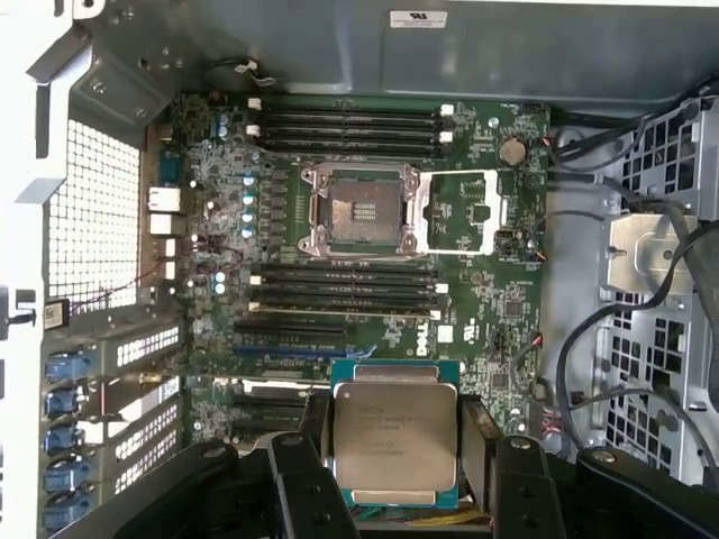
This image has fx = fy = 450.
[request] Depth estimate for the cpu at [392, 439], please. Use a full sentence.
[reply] The range from the camera to the cpu at [392, 439] is 15.3 centimeters.
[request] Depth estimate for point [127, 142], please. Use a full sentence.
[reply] The range from the camera to point [127, 142] is 30.4 centimeters.
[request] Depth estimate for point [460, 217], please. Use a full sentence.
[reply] The range from the camera to point [460, 217] is 35.3 centimeters.
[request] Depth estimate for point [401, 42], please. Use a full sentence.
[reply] The range from the camera to point [401, 42] is 26.7 centimeters.
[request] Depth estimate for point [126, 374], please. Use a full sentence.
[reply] The range from the camera to point [126, 374] is 27.8 centimeters.
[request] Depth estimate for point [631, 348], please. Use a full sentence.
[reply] The range from the camera to point [631, 348] is 33.6 centimeters.
